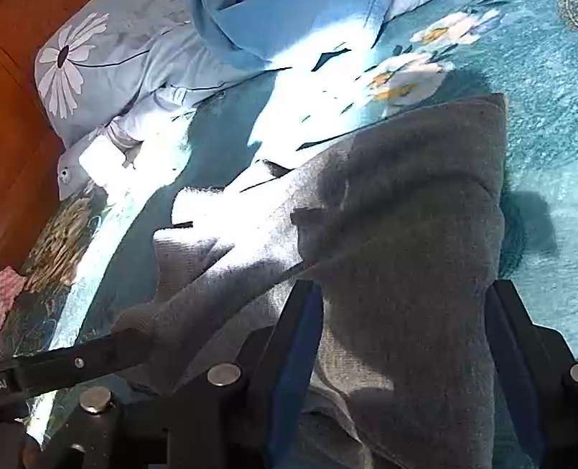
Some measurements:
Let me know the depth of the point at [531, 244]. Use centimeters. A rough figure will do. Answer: roughly 20 cm
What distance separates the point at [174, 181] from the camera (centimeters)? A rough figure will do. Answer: roughly 56 cm
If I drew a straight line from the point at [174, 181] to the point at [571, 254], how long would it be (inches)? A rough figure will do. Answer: roughly 19 in
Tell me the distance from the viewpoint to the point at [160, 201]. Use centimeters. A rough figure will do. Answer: roughly 54 cm
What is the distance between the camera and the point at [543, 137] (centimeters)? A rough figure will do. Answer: roughly 23 cm
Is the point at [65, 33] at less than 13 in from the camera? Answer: no
